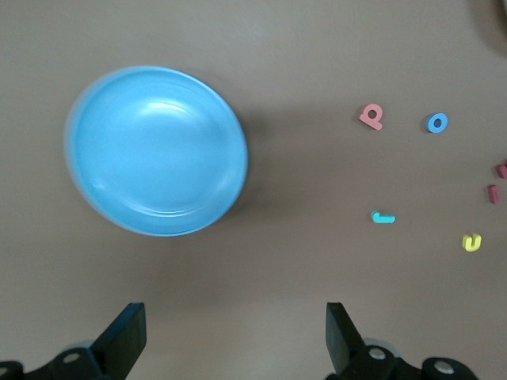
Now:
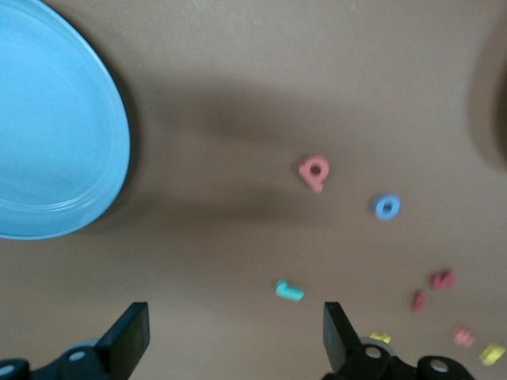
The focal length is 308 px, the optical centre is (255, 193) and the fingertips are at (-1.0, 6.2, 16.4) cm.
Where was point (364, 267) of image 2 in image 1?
[435, 178]
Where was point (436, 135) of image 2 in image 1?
[456, 53]
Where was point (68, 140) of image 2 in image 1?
[204, 156]
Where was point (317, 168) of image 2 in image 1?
[373, 112]
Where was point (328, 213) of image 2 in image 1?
[392, 144]
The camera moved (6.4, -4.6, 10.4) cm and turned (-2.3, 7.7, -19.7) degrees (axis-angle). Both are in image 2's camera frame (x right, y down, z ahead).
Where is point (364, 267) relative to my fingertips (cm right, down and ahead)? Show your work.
Match in image 1: (435, 178)
Lens distortion: small
Without the rotation = (435, 178) rotated by (2.3, -7.7, 19.7) degrees = (381, 218)
Shift in y = 218 − 267 = -49 px
Pixels from centre = 218 − 193 = 25 px
Depth = (focal length × move down − pixels from centre × move ahead) / shift = (308 × (-4.6) − 25 × 10.4) / (-49) = (-1416.8 − 260) / (-49) = -1676.8 / (-49) = 34.2 cm
Right of the camera = (x − centre x) × depth / focal length = (364 − 255) × 34.2 / 308 = 12.1 cm
Down from the camera = (y − centre y) × depth / focal length = (267 − 193) × 34.2 / 308 = 8.2 cm
Offset = (right, down, depth) − fingertips = (12.1, 8.2, 34.2) − (-1.0, 6.2, 16.4) = (13.1, 2.0, 17.8) cm
Is that point where the fingertips would close? no
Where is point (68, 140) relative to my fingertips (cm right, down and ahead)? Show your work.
Match in image 1: (204, 156)
Lens distortion: small
Without the rotation = (204, 156) rotated by (2.3, -7.7, 19.7) degrees = (179, 120)
Shift in x = 179 − 68 = 111 px
Pixels from centre = 179 − 255 = -76 px
Depth = (focal length × move right − pixels from centre × move ahead) / shift = (308 × 6.4 − (-76) × 10.4) / 111 = (1971.2 − (-790.4)) / 111 = 2761.6 / 111 = 24.9 cm
Right of the camera ≈ -15.3 cm
Down from the camera ≈ -4.3 cm
Offset = (right, down, depth) − fingertips = (-15.3, -4.3, 24.9) − (-1.0, 6.2, 16.4) = (-14.3, -10.5, 8.5) cm
Is that point where the fingertips would close? no
